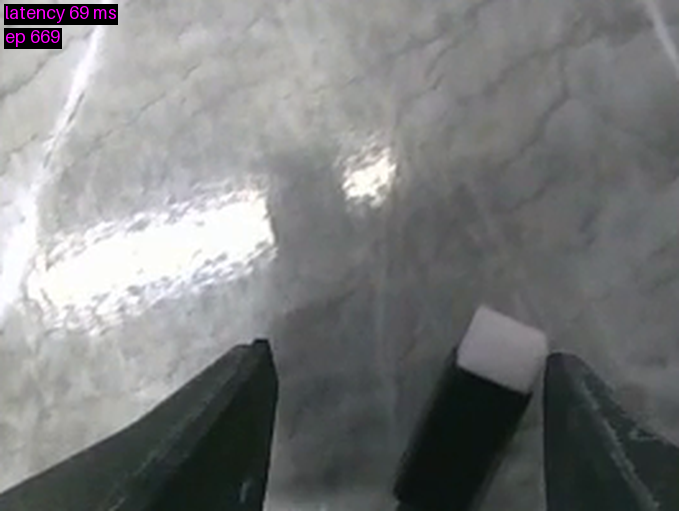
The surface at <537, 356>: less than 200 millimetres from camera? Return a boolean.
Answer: true
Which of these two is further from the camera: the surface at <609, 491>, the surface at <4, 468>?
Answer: the surface at <4, 468>
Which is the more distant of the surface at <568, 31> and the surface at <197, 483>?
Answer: It would be the surface at <568, 31>.
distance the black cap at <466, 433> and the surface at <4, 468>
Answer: Looks like 75 millimetres.
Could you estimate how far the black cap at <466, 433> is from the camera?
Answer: The camera is 152 millimetres from the black cap at <466, 433>.
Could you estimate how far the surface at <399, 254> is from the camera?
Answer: I'd say 155 millimetres.
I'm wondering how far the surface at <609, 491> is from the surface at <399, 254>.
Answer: Around 70 millimetres, point to point.
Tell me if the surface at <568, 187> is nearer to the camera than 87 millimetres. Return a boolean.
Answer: false
